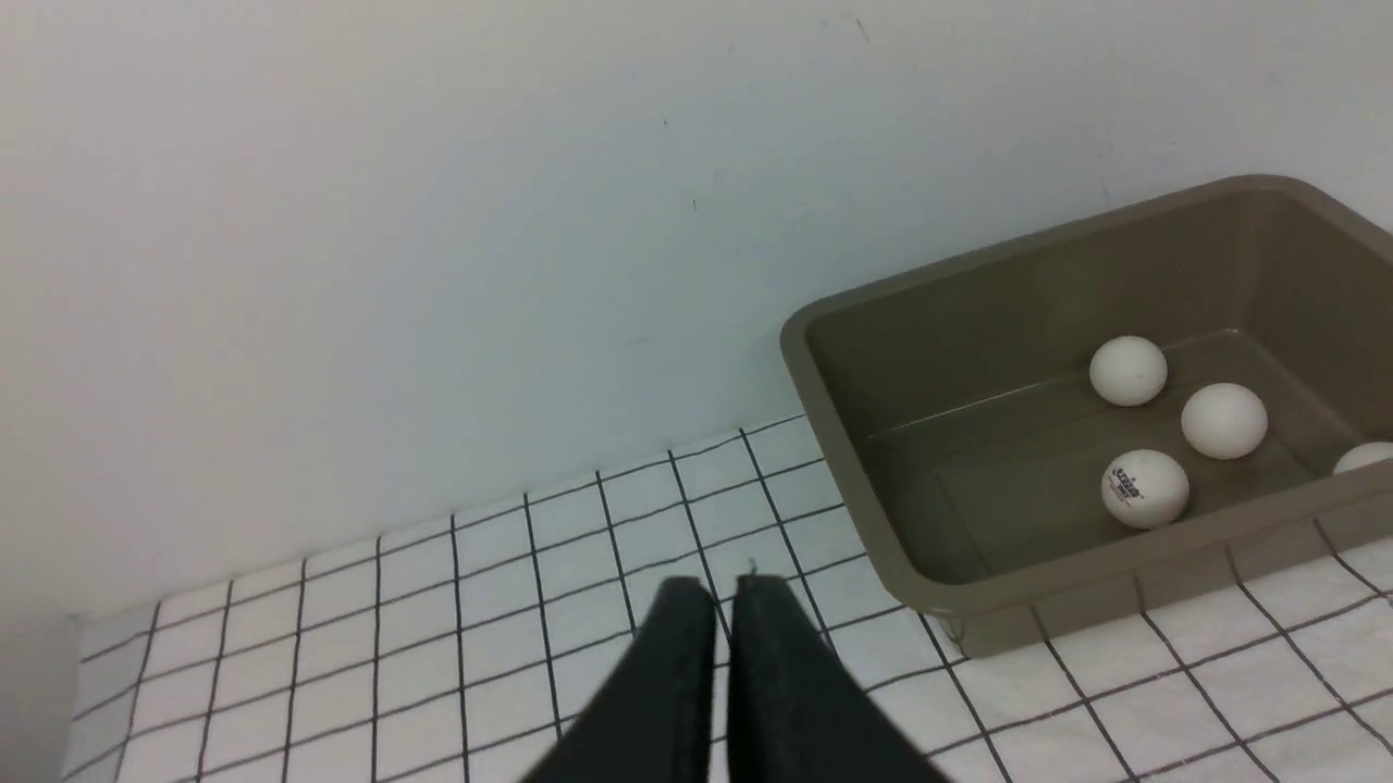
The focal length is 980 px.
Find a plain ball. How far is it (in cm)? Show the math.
Location: (1225, 414)
Edge pixels: (1224, 383), (1224, 459)
Apparent size = 459 − 383 = 76 px
Real size ≈ 4.0 cm
Distance = focal length × real size / apparent size = 980 × 4.0 / 76 = 51.6 cm
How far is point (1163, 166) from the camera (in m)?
0.571
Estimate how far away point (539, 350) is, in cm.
56.1
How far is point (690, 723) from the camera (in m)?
0.083
